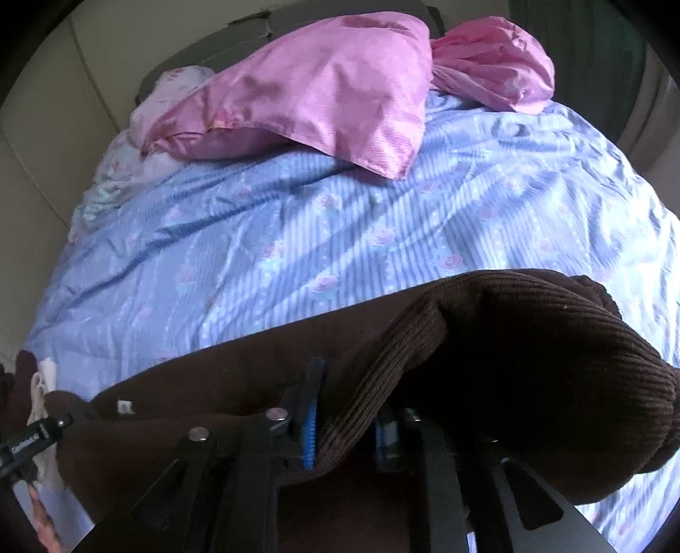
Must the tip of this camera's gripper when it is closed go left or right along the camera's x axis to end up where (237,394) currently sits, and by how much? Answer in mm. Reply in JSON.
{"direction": "left", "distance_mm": 67}

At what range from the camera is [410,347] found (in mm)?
81

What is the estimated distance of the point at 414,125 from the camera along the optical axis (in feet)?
0.822

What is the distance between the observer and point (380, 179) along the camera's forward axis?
0.813 feet

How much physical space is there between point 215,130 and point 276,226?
20.5 centimetres

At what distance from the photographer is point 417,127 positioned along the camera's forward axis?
0.254 m

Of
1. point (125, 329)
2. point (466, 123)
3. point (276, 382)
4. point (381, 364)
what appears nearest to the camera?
point (381, 364)

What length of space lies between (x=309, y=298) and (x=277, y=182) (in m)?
0.146

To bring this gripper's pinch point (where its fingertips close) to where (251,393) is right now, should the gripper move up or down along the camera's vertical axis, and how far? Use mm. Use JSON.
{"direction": "down", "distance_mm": 25}

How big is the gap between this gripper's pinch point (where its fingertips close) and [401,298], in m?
0.061

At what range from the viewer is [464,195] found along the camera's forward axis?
22.8 cm

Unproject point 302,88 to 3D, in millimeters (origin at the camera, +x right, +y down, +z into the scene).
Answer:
(-48, -235, 234)

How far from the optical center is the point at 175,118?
31.4 centimetres

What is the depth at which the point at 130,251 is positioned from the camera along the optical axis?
0.279 m

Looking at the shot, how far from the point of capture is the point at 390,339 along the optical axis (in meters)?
0.082

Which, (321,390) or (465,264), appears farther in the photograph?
(465,264)

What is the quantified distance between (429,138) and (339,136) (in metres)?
0.111

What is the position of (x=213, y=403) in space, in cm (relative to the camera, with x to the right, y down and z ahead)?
(-8.3, 7.1, 14.2)

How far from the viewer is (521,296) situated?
0.247 feet

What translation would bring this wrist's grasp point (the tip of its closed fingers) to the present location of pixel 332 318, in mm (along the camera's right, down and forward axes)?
(-8, -20, 34)

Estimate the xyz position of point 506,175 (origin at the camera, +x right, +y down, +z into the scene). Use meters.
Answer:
(0.183, -0.132, 0.234)

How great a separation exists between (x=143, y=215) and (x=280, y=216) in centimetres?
25.6

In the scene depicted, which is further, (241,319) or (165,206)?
(165,206)

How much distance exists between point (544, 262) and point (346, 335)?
183mm

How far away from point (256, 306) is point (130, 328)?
170 mm

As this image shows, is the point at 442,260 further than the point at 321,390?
Yes

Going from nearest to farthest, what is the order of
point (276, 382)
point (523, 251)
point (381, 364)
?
point (381, 364) → point (276, 382) → point (523, 251)
